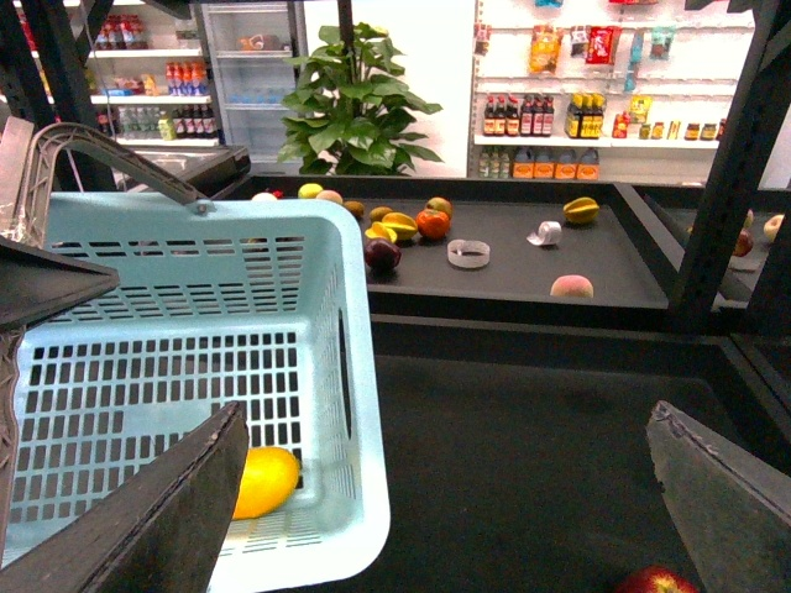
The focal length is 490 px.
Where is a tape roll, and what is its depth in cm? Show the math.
Location: (465, 253)
Edges: (448, 254), (488, 254)
Span in the image = 488 − 448 = 40 px
Actual span ≈ 9.5 cm
Depth = focal length × actual span / span in the image = 490 × 9.5 / 40 = 116.4 cm
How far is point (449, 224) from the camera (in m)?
1.28
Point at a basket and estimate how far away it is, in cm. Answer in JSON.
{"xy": [240, 299], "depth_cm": 51.4}
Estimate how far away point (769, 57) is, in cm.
57.8
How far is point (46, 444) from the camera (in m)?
0.48
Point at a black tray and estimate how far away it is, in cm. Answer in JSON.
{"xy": [525, 488], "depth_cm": 61.7}
